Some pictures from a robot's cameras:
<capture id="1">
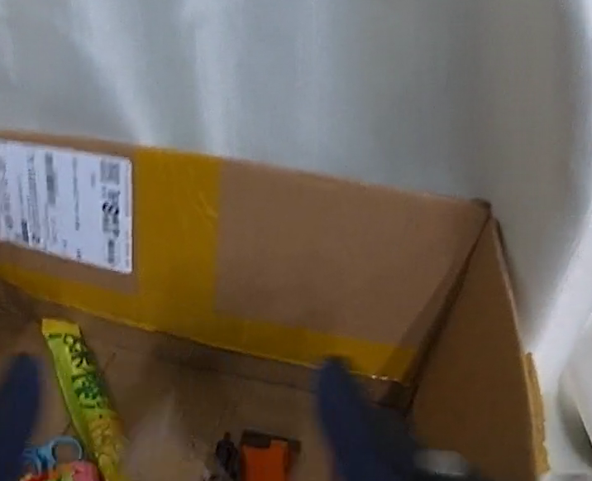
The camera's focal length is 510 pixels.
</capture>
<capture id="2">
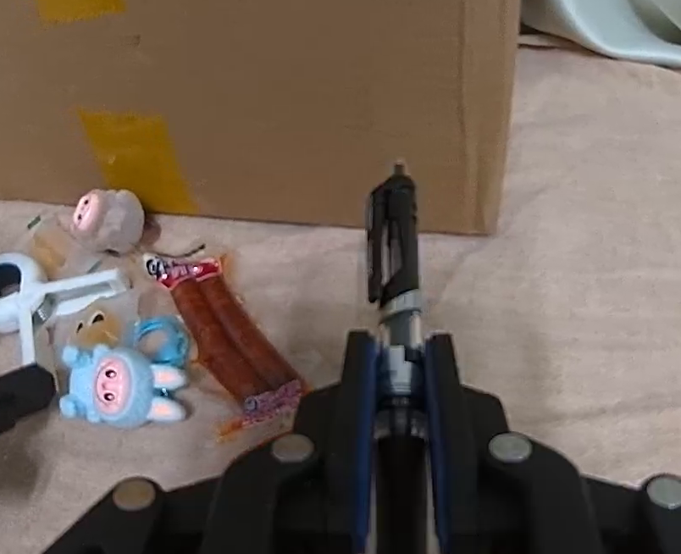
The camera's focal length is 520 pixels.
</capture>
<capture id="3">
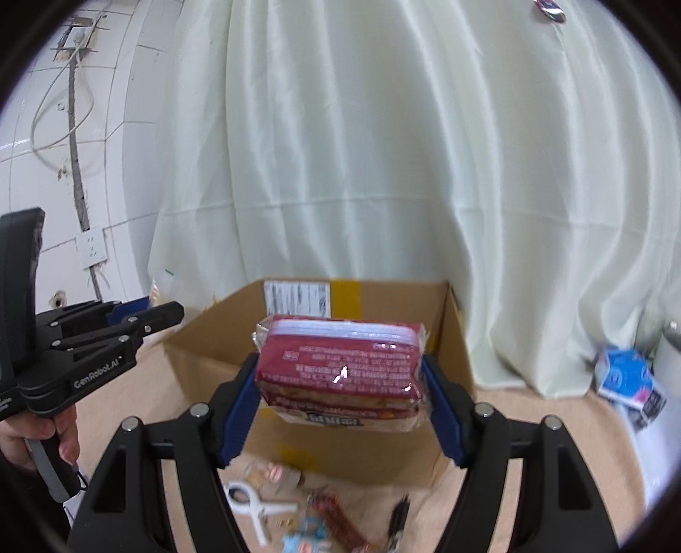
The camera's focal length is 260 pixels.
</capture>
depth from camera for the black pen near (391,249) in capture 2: It's roughly 14.4 centimeters from the lens.
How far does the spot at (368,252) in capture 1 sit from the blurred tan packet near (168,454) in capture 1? Close to 16.5 centimeters.
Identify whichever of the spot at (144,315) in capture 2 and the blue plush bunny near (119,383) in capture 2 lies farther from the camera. Farther: the spot at (144,315) in capture 2
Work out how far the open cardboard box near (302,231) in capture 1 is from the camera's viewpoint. The depth is 27.3 centimeters.
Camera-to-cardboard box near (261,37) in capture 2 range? It's about 16.7 centimeters away.
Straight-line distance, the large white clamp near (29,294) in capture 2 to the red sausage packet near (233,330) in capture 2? Looks like 10.4 centimeters.
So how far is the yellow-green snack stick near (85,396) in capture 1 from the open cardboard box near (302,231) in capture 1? It's about 16.9 centimeters.
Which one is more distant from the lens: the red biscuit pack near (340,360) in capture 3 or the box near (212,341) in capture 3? The box, by depth.
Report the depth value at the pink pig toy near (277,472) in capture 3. Roughly 24.4 centimeters from the viewpoint.
